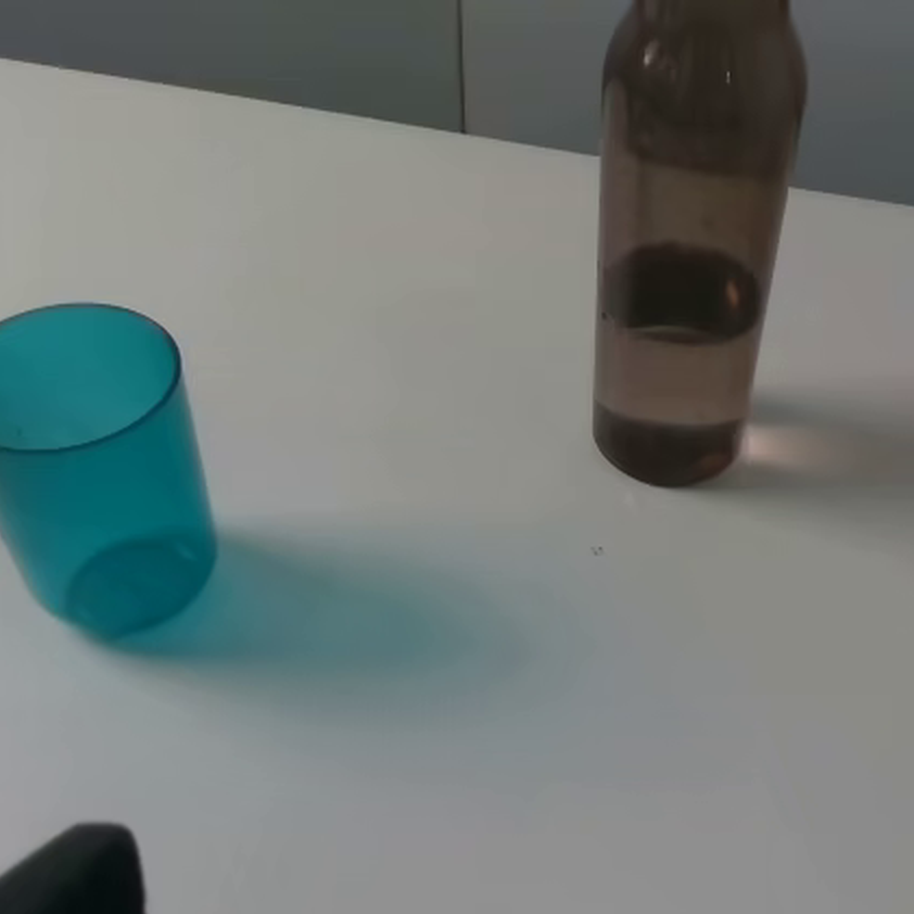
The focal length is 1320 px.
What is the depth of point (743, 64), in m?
0.394
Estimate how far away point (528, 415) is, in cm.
53.8
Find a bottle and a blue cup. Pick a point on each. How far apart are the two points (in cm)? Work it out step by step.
Bottle: pixel (704, 74), depth ≈ 39.2 cm
Blue cup: pixel (66, 411), depth ≈ 43.8 cm
Gap across the image ≈ 22.8 cm
Depth gap = 43.8 − 39.2 = 4.6 cm
Total distance = √(gap across the image² + depth gap²) = √(22.8² + 4.6²) = 23.3 cm
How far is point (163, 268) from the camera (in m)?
0.581
